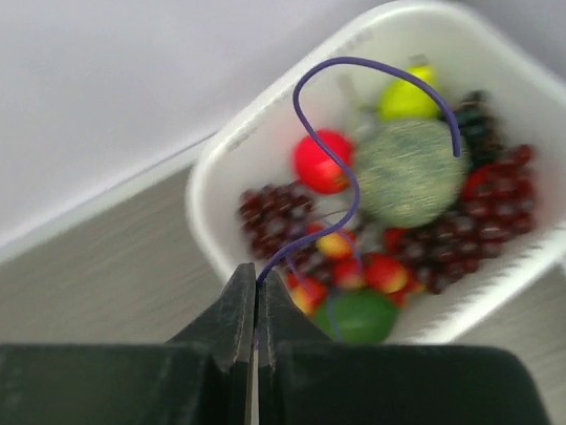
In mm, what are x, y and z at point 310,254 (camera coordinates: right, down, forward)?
(30, 47, 454)

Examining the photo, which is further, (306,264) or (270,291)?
(306,264)

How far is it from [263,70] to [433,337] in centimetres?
39.1

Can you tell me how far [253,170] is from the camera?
1.584 feet

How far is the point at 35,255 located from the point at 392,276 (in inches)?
21.33

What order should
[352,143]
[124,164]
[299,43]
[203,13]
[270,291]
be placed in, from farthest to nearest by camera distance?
1. [124,164]
2. [299,43]
3. [352,143]
4. [203,13]
5. [270,291]

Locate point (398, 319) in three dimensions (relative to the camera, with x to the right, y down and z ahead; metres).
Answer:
(0.120, 0.111, 0.428)

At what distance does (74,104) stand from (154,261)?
0.231 metres

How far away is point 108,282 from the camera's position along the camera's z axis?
583 millimetres

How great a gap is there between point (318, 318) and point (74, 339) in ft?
1.245

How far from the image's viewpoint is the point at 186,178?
60.0cm

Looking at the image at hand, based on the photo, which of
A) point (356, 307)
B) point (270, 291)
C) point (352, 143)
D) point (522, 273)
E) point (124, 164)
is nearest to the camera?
point (270, 291)

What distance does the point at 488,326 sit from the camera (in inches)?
18.28

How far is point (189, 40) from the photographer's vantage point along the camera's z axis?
454 mm

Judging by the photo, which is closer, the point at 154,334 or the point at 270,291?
the point at 270,291

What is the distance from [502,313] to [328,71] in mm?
330

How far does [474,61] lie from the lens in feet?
1.412

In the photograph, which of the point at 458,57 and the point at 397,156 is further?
the point at 458,57

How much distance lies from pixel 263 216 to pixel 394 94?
8.14 inches

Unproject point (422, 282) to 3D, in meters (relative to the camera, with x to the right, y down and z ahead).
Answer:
(0.149, 0.075, 0.440)

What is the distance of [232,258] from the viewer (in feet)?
1.366

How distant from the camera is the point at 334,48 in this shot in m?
0.428

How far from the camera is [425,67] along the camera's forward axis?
18.23 inches
